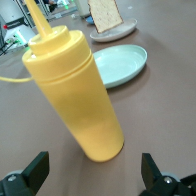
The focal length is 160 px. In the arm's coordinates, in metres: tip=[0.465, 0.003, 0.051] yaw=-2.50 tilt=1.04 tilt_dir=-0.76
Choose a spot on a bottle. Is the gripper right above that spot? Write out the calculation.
Bottle: at (75, 98)
Spot straight below the gripper: (112, 180)
Offset right in the picture ~ -0.001 m
Offset up in the picture ~ 0.026 m
Picture right, in the arm's axes = (cos(yaw), sin(yaw)) = (cos(-2.50), sin(-2.50)) = (-0.801, -0.598)
Picture up, in the arm's axes = (-sin(yaw), cos(yaw)) = (0.598, -0.801)
Move = offset right * picture right + offset up * picture up = -0.001 * (-0.801, -0.598) + 0.026 * (0.598, -0.801) = (0.016, -0.020) m
Goal = tip + move = (0.465, 0.003) + (0.016, -0.020) = (0.481, -0.017) m
Distance to move = sqrt(0.016**2 + (-0.020)**2) = 0.026 m
Lined up (within 0.02 m)? 0.026 >= 0.02, so no
